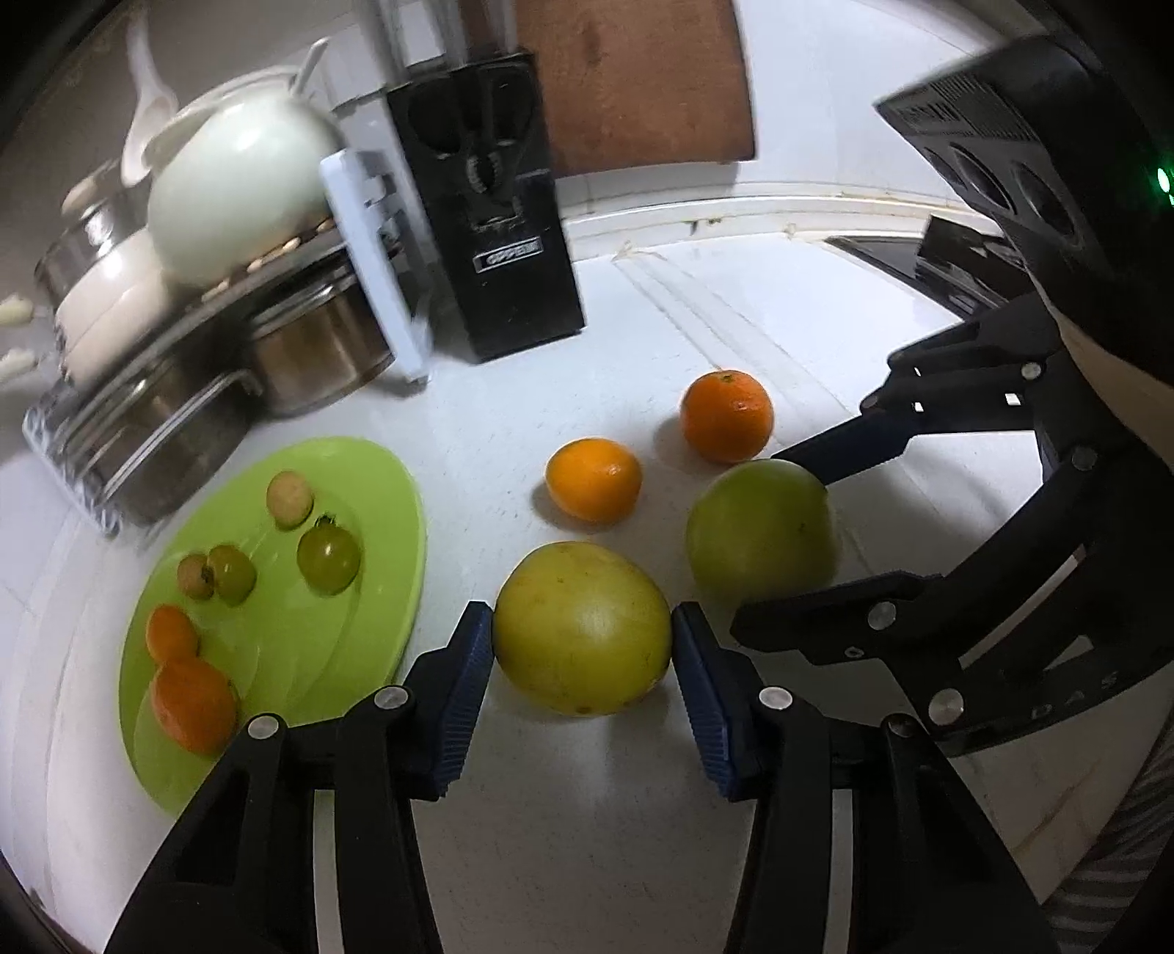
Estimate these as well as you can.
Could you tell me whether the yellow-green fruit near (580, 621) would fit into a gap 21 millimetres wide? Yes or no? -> no
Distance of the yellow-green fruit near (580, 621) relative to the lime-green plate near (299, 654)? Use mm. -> 133 millimetres
